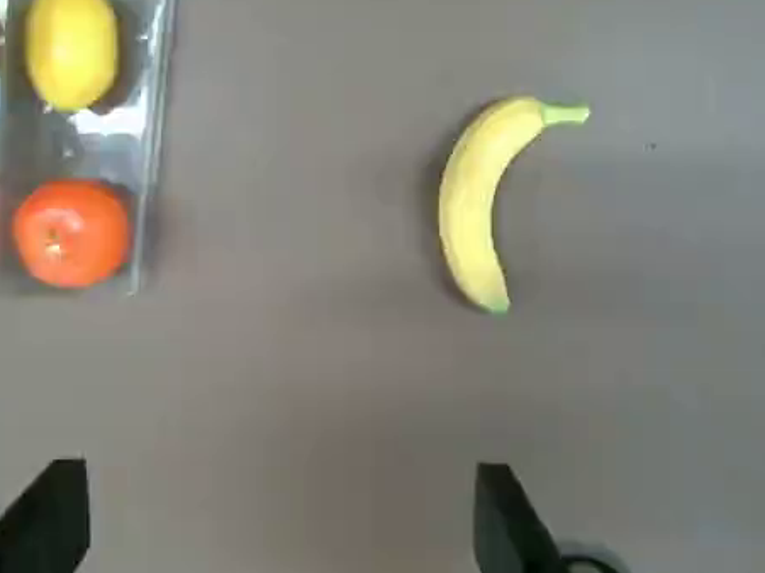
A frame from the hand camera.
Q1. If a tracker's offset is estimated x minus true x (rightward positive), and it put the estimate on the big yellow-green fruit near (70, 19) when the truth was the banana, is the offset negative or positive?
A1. negative

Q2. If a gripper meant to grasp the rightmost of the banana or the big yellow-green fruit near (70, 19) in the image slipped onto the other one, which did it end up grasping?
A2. the big yellow-green fruit

